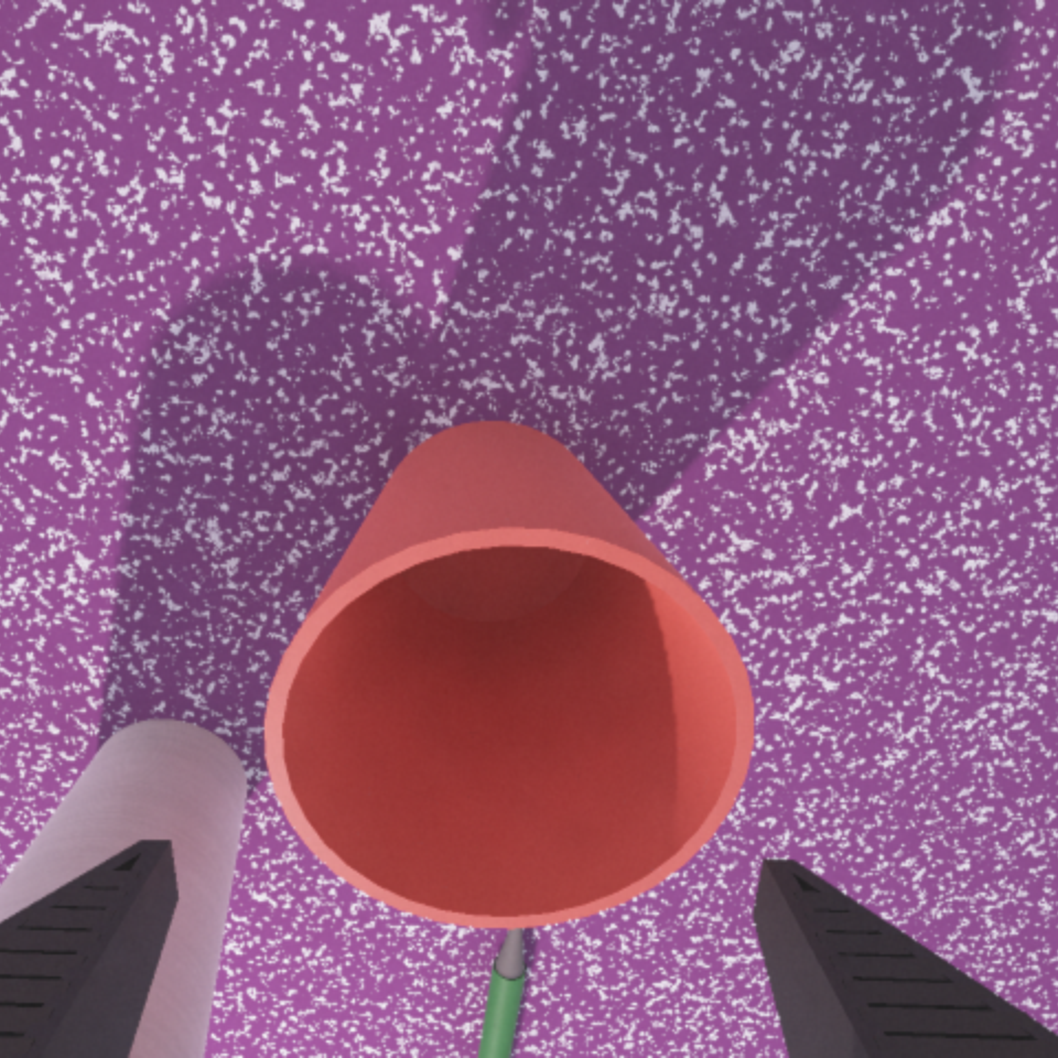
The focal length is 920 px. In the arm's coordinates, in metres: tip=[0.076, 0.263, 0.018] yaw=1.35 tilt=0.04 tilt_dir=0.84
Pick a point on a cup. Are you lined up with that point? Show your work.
Cup: at (505, 695)
Going straight down, the gripper lands at: (459, 573)
Error right in the image ≈ 0.011 m
Error up in the image ≈ -0.019 m
Image right, in the arm's axes = (cos(yaw), sin(yaw)) = (cos(1.35), sin(1.35)) = (0.219, 0.976)
Image up, in the arm's axes = (-sin(yaw), cos(yaw)) = (-0.976, 0.219)
Move = error right × image right + error up × image up = 0.011 × (0.219, 0.976) + (-0.019) × (-0.976, 0.219) = (0.021, 0.007) m
Goal = tip + move = (0.076, 0.263) + (0.021, 0.007) = (0.097, 0.270) m
Length of the move = √(0.021² + 0.007²) = 0.022 m
Lined up (within 0.02 m)? 0.022 ≥ 0.02, so no
